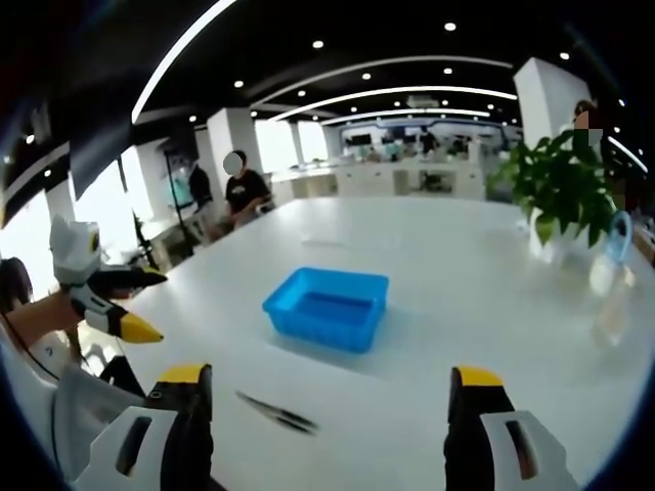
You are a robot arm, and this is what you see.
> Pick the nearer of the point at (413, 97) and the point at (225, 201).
point at (225, 201)
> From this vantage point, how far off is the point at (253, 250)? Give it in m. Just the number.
0.67
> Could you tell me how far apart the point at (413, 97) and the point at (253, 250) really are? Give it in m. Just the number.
5.07
